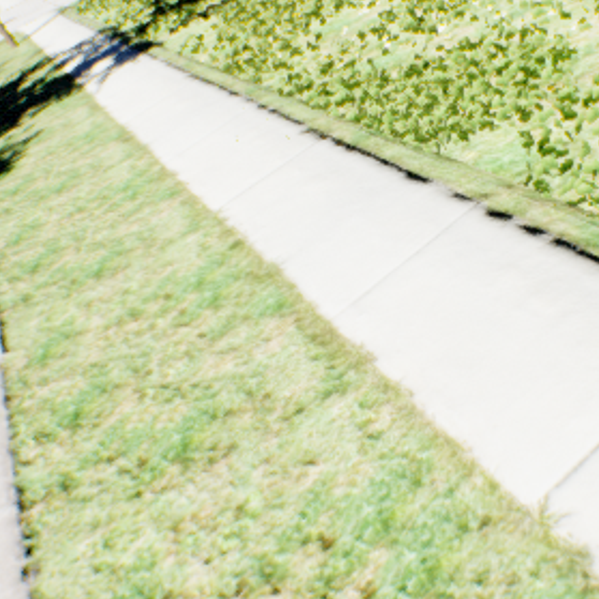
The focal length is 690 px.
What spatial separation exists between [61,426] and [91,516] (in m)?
0.93

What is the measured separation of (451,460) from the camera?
2912 mm

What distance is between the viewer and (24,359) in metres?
5.54

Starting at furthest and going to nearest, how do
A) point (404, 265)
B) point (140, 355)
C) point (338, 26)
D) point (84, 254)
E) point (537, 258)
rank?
point (338, 26)
point (84, 254)
point (140, 355)
point (404, 265)
point (537, 258)

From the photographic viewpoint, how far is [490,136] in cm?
485

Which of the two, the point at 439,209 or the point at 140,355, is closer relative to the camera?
the point at 439,209

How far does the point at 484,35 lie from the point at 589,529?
5.02m

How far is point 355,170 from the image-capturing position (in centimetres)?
526

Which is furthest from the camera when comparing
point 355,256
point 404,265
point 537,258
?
point 355,256

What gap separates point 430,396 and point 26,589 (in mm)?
2158

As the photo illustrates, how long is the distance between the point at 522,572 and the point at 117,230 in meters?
5.08

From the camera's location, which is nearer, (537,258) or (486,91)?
(537,258)

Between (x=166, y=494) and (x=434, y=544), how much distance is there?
60.1 inches

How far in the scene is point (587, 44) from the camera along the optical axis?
203 inches

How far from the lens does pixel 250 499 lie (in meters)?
3.36

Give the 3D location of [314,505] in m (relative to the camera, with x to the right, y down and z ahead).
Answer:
(0.09, 0.89, 3.13)

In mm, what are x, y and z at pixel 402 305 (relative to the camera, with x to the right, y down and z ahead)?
(594, 28, 3811)

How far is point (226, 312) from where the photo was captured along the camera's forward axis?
465 cm

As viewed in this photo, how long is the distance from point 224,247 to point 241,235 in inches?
6.4

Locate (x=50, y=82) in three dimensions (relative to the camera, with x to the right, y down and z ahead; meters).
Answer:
(-4.65, -4.22, 13.81)

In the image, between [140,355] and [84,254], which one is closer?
[140,355]

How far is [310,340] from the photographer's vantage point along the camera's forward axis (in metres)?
3.99

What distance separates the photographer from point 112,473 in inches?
158
